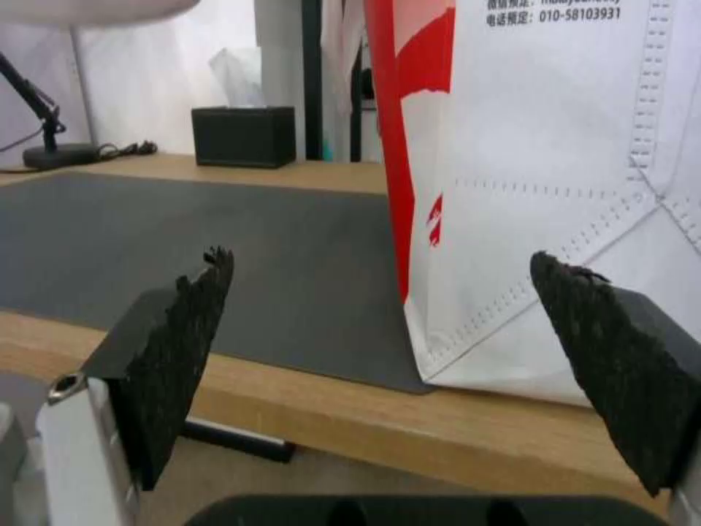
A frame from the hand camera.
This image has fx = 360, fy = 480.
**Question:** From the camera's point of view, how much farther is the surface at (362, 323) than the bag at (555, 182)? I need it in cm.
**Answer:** 12.0 centimetres

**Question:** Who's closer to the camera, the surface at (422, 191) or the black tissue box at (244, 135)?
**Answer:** the surface at (422, 191)

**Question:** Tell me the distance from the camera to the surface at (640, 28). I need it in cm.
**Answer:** 17.3 centimetres

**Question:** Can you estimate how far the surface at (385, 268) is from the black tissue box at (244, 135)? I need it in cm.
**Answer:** 52.2 centimetres

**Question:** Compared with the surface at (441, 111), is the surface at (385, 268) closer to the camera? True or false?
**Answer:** false

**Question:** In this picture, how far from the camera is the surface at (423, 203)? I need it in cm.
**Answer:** 22.6 centimetres

